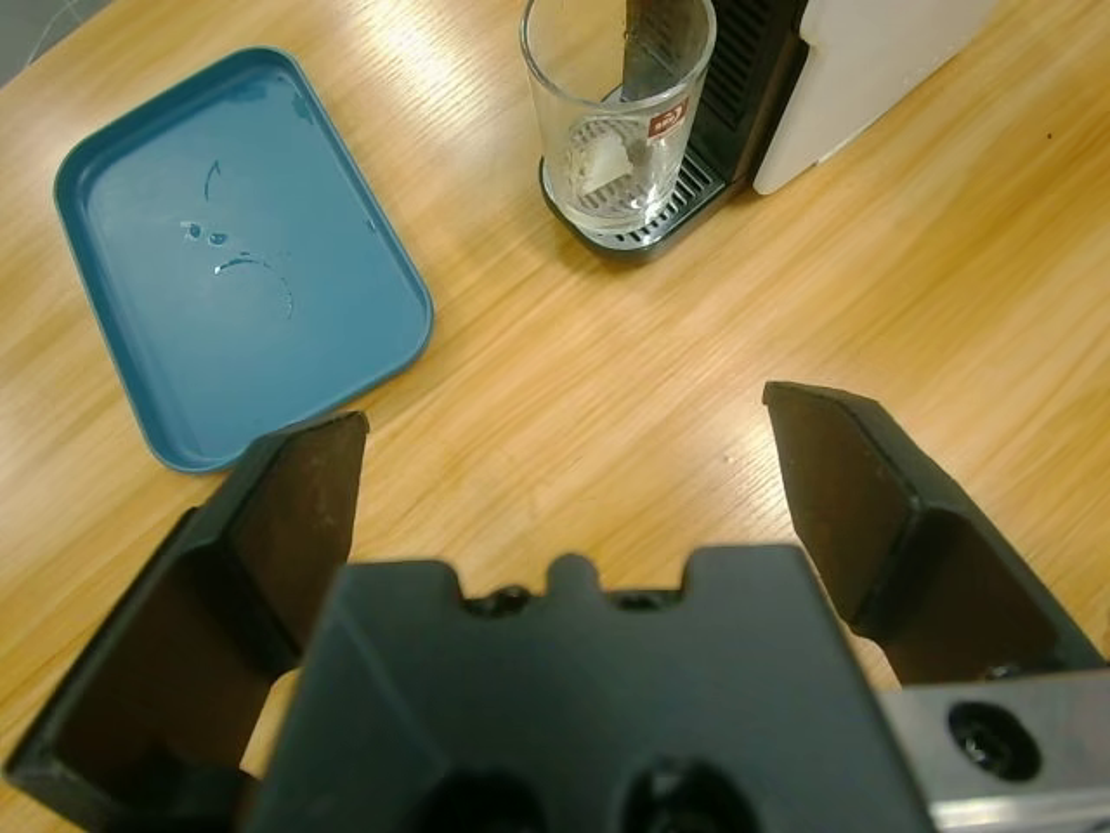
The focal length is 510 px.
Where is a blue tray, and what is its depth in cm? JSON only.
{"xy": [235, 252], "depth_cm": 30.0}
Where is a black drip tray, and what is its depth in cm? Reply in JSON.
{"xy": [659, 235], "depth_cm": 26.5}
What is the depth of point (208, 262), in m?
0.300
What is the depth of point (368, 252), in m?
0.296
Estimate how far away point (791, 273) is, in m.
0.283
